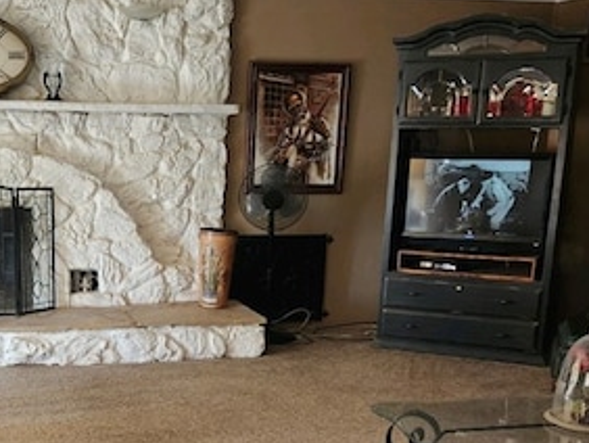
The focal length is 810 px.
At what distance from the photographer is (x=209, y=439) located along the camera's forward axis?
10.9 feet

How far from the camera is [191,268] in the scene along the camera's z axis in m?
5.22

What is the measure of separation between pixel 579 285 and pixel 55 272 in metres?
3.43

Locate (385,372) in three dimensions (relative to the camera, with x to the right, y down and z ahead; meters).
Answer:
(0.49, 0.84, 4.56)

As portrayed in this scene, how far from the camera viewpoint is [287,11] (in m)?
5.40

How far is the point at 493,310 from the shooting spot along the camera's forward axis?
4998 millimetres

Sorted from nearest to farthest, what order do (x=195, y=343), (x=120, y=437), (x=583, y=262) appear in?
(x=120, y=437)
(x=195, y=343)
(x=583, y=262)

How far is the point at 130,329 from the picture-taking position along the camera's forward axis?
4490mm

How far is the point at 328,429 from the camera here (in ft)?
11.7

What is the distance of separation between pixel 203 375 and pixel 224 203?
1393 millimetres

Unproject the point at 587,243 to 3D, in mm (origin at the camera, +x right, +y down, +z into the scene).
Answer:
(1859, 171, 5672)

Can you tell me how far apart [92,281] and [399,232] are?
6.26 ft

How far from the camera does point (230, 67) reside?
529 centimetres

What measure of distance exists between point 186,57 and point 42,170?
114 centimetres

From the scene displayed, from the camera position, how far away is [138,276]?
503cm

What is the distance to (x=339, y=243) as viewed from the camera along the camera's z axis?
5627 millimetres

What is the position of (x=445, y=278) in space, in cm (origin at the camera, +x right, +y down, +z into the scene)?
(88, 36, 504)

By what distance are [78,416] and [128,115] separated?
7.02 feet

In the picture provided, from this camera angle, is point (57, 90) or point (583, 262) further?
point (583, 262)

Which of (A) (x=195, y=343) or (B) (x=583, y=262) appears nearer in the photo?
(A) (x=195, y=343)

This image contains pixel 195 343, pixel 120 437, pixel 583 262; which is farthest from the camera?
pixel 583 262

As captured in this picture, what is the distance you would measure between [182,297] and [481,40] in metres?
2.30
